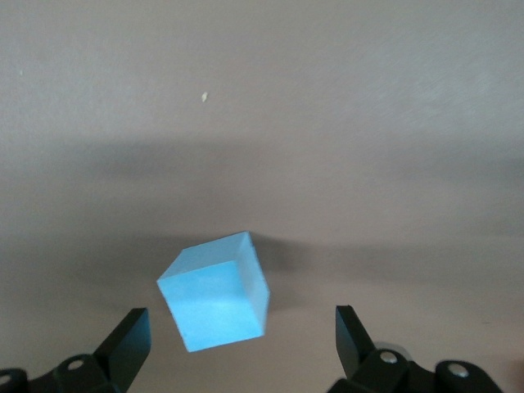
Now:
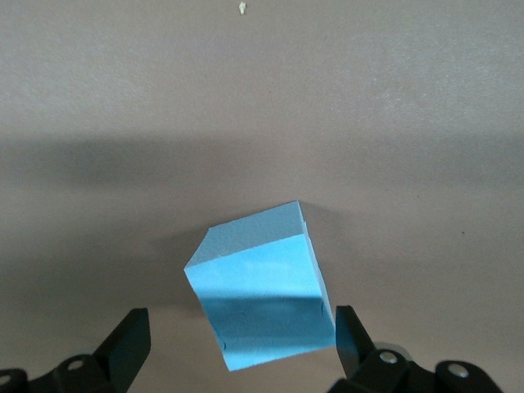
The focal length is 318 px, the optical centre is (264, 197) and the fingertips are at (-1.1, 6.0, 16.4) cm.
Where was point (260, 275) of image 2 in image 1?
[208, 287]
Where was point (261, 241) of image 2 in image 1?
[210, 263]
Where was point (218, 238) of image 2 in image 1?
[185, 259]
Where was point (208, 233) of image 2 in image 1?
[180, 254]
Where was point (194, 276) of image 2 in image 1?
[164, 286]
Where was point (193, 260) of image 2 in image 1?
[164, 275]
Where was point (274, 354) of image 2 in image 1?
[217, 340]
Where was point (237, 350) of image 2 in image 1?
[192, 337]
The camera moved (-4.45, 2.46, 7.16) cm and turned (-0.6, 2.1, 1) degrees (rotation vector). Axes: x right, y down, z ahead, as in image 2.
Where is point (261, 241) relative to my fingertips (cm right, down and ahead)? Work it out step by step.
Match in image 1: (210, 263)
Lens distortion: small
Without the rotation = (210, 263) rotated by (0.6, -2.1, -1) degrees = (199, 261)
Parallax in x = 199 - 261 = -62 px
Pixels from centre = 199 - 264 = -65 px
Depth = (focal length * move right - pixels from centre * move ahead) / parallax = (318 * (-4.45) - (-65) * 7.16) / (-62) = (-1415.1 - (-465.4)) / (-62) = -949.7 / (-62) = 15.3 cm
Right of the camera = (x - centre x) * depth / focal length = (261 - 264) * 15.3 / 318 = -0.1 cm
Down from the camera = (y - centre y) * depth / focal length = (241 - 197) * 15.3 / 318 = 2.1 cm
Offset = (right, down, depth) - fingertips = (-0.1, 2.1, 15.3) - (-1.1, 6.0, 16.4) = (1.0, -3.9, -1.1) cm
If I closed now, would that point be between the fingertips? no
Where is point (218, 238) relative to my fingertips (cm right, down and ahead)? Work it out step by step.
Match in image 1: (185, 259)
Lens distortion: small
Without the rotation = (185, 259) rotated by (0.6, -2.1, -1) degrees = (174, 258)
Parallax in x = 174 - 218 = -44 px
Pixels from centre = 174 - 264 = -90 px
Depth = (focal length * move right - pixels from centre * move ahead) / parallax = (318 * (-4.45) - (-90) * 7.16) / (-44) = (-1415.1 - (-644.4)) / (-44) = -770.7 / (-44) = 17.5 cm
Right of the camera = (x - centre x) * depth / focal length = (218 - 264) * 17.5 / 318 = -2.5 cm
Down from the camera = (y - centre y) * depth / focal length = (238 - 197) * 17.5 / 318 = 2.3 cm
Offset = (right, down, depth) - fingertips = (-2.5, 2.3, 17.5) - (-1.1, 6.0, 16.4) = (-1.4, -3.7, 1.1) cm
If I closed now, would that point be between the fingertips? no
